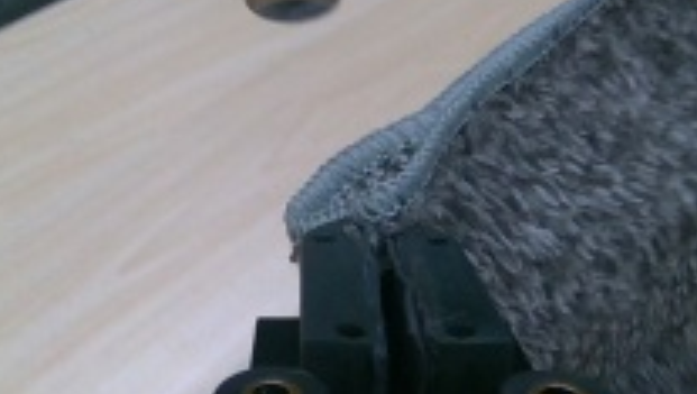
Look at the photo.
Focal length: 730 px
**Point (237,311) is further than point (409,287) by how much? (Unit: cm) Format: JSON**
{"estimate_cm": 16.7}

**Let me know the depth of the towel at pixel (590,163). (Unit: cm) Format: JSON**
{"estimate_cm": 14.9}

**At what distance from the camera does point (607,193) appear? (Unit: cm) Format: JSON**
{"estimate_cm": 15.0}

**Check whether the distance from the camera to point (119,18) exceeds 30 centimetres. Format: JSON**
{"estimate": true}

